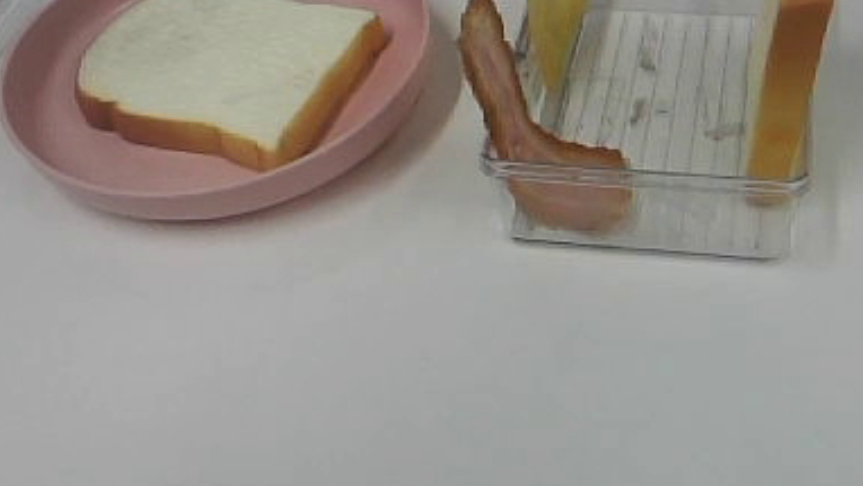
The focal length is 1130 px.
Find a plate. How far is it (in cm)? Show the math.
Pixel: (105, 170)
Endpoints: (8, 126), (427, 21)
Apparent span = √((427 - 8)² + (126 - 21)²) = 432 px
Physical span ≈ 19.9 cm
Depth = focal length · physical span / apparent span = 1130 · 19.9 / 432 = 52.1 cm
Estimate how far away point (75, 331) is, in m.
0.47
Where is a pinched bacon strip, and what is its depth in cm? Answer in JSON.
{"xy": [588, 209], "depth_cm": 46.6}
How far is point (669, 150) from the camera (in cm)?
52.3
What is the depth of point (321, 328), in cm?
46.5
